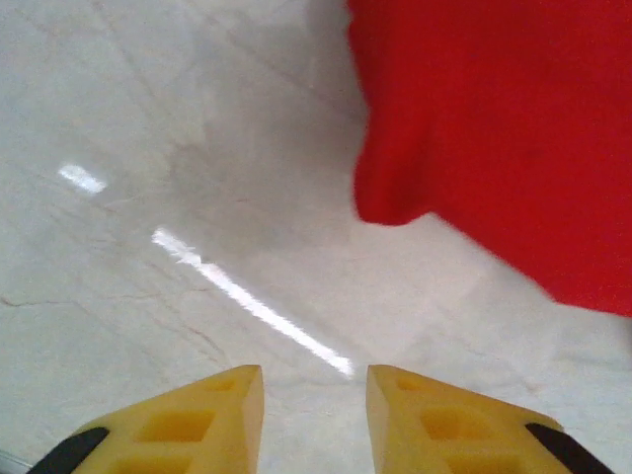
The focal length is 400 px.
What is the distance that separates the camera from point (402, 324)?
0.144 m

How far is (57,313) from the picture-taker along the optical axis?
12.3cm

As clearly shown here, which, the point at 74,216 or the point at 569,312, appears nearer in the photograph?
the point at 74,216

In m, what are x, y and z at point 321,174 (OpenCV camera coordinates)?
(0.002, -0.019, 0.119)

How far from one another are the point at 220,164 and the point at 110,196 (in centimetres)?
3.3

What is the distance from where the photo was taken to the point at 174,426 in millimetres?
72

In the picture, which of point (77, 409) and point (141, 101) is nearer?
point (141, 101)

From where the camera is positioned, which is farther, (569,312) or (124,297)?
(569,312)

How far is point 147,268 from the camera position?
122 millimetres

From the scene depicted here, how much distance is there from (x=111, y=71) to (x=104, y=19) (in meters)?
0.012

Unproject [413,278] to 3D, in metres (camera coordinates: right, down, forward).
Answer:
(0.034, 0.014, 0.137)

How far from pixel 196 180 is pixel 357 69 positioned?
55 mm

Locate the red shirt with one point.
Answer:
(500, 124)

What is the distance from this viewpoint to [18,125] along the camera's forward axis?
0.102 metres

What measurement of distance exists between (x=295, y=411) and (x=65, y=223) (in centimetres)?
10.4

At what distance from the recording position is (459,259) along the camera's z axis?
13.7 centimetres

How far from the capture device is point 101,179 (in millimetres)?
110

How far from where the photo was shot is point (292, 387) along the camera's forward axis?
148 millimetres
